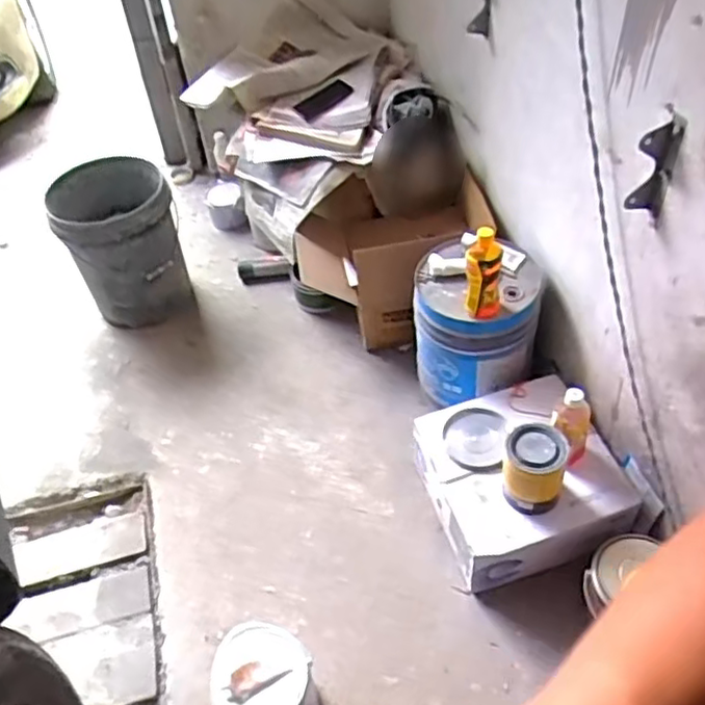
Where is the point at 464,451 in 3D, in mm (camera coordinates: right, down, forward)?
(228, 202, 1412)

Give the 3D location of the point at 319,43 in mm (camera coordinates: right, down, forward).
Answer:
(-103, -974, 2182)

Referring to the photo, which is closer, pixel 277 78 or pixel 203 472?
pixel 203 472

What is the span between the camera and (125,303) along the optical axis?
192.4 centimetres

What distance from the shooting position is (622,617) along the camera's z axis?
0.975 feet

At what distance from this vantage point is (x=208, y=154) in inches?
95.48

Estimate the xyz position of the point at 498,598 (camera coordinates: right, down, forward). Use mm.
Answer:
(279, 470, 1326)

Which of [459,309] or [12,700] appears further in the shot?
[459,309]

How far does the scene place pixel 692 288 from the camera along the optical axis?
1.04m

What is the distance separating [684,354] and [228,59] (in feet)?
5.81

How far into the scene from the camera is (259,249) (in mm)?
2207

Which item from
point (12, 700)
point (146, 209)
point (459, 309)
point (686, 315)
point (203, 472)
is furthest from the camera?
point (146, 209)

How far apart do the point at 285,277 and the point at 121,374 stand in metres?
0.55

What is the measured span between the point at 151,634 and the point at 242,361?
0.75m

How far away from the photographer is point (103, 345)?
199.1 centimetres

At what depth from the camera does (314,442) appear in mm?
1667

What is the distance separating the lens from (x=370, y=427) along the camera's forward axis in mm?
1676

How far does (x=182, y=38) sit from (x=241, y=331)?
3.199 ft

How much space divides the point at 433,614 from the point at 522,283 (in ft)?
2.31

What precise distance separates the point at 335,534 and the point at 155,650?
0.42 m

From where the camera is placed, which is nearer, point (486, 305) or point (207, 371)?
point (486, 305)

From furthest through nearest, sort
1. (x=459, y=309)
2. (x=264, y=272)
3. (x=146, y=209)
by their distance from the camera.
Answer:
(x=264, y=272) > (x=146, y=209) > (x=459, y=309)

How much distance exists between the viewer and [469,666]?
1.26 metres
